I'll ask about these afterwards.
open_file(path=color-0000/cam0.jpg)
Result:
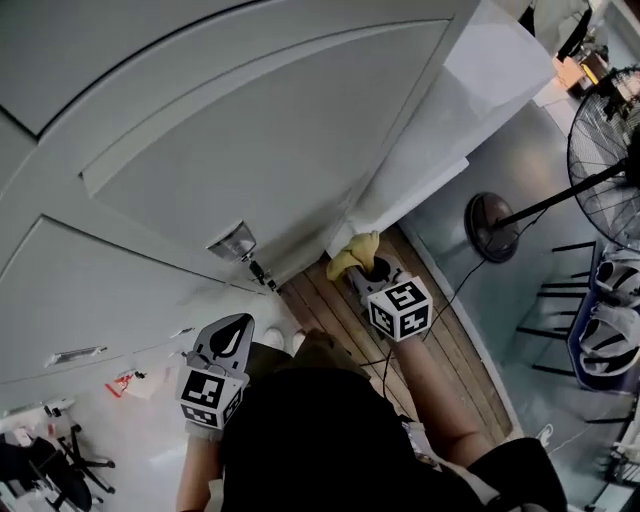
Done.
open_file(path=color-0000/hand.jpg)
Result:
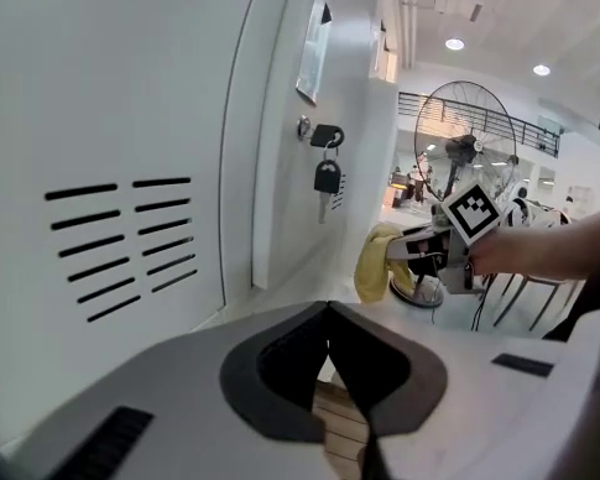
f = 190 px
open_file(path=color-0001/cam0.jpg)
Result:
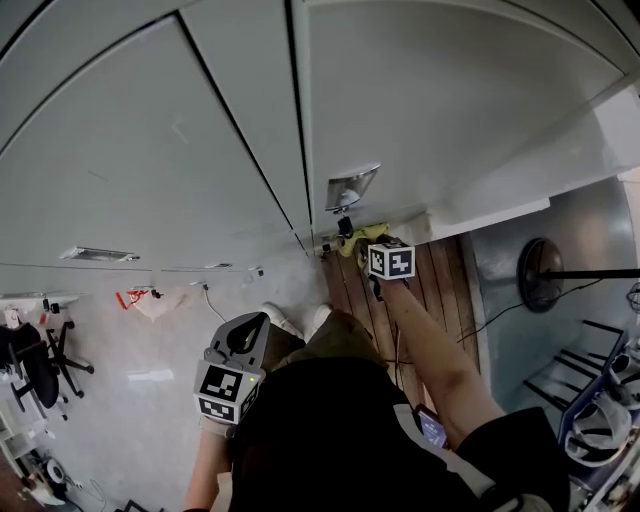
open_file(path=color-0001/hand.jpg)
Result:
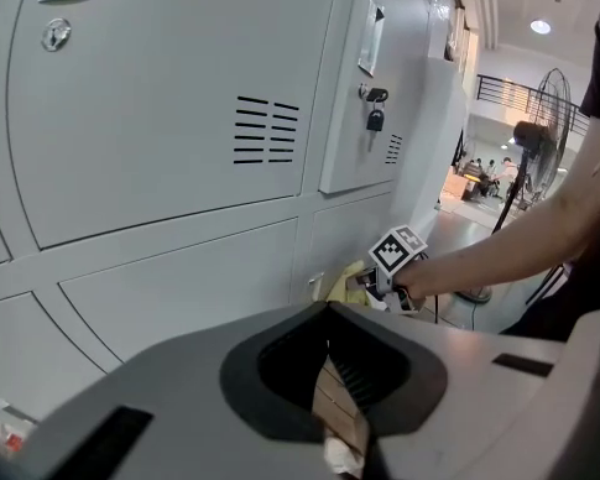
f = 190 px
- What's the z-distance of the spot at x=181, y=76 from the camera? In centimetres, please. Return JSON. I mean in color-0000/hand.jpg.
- {"answer_cm": 6.0}
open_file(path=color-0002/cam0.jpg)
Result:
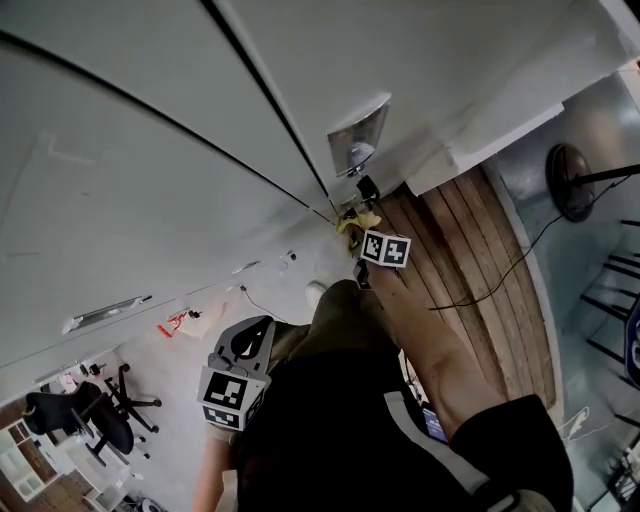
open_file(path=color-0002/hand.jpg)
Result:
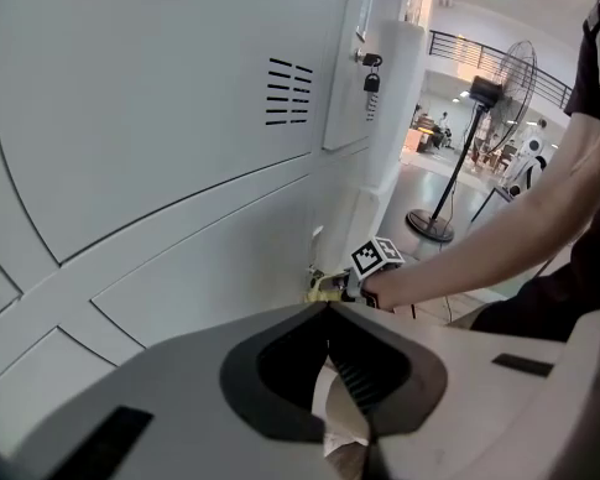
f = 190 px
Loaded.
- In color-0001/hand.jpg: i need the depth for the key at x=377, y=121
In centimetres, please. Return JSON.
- {"answer_cm": 18.0}
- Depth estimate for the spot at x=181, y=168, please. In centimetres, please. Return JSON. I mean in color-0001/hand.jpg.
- {"answer_cm": 13.0}
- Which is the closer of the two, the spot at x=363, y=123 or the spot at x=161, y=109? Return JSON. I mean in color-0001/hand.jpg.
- {"answer": "spot at x=161, y=109"}
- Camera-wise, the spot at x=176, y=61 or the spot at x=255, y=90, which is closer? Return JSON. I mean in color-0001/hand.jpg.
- {"answer": "spot at x=176, y=61"}
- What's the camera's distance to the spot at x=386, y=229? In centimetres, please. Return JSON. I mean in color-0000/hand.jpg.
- {"answer_cm": 29.5}
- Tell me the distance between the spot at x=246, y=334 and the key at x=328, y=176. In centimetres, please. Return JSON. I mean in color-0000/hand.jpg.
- {"answer_cm": 11.6}
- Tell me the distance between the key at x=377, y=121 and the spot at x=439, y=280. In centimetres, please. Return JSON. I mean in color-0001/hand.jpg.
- {"answer_cm": 27.1}
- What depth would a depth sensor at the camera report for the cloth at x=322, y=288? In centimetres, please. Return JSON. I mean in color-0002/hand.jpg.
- {"answer_cm": 43.9}
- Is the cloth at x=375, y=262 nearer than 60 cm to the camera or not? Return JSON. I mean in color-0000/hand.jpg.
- {"answer": true}
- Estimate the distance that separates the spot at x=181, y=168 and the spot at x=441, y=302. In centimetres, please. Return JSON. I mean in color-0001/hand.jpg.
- {"answer_cm": 124.5}
